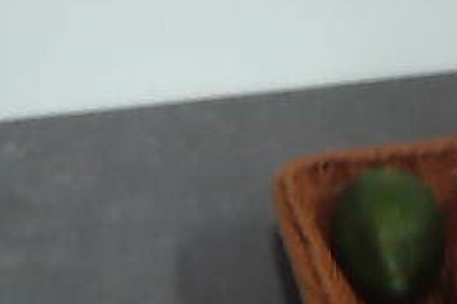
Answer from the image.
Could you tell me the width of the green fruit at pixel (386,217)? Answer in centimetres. 5.3 cm.
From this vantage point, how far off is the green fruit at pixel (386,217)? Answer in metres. 0.394 m.
